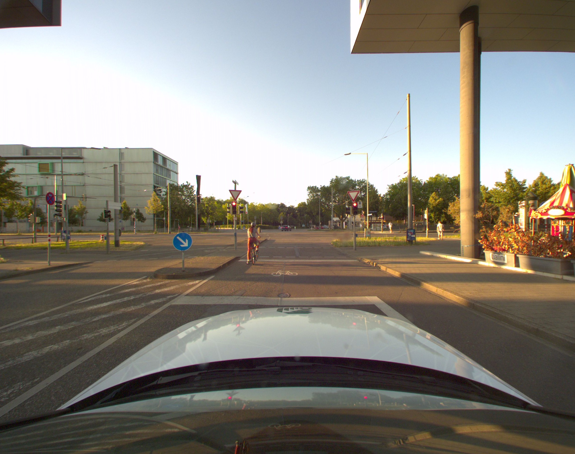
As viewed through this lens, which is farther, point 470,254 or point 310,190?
point 310,190

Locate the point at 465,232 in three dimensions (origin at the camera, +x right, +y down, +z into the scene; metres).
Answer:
(7.56, 0.31, 9.37)

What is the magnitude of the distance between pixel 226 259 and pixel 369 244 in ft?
36.9

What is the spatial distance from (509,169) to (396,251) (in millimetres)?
20946

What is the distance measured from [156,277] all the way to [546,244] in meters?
11.2

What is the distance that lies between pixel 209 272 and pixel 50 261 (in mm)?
10571

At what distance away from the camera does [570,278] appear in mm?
5387

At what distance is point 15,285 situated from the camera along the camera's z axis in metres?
6.40

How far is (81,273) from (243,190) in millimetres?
8665

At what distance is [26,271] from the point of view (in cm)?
829

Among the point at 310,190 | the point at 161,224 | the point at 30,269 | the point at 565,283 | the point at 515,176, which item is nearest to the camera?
the point at 565,283

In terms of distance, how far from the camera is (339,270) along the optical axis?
25.3 ft

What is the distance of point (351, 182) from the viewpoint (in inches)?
2671

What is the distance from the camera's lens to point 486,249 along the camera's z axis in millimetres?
7741

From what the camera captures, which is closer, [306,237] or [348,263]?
[348,263]

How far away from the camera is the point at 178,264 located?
8450mm

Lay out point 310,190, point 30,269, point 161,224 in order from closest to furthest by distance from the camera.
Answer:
1. point 30,269
2. point 310,190
3. point 161,224

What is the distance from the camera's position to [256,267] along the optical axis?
8416 mm

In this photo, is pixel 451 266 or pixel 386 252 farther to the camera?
pixel 386 252

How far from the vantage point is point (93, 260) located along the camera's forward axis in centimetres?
1182

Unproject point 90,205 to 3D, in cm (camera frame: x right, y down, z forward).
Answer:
(-6419, -644, 6861)

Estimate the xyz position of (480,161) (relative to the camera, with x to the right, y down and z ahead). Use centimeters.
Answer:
(943, -317, 1076)

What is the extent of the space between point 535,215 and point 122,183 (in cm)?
8856
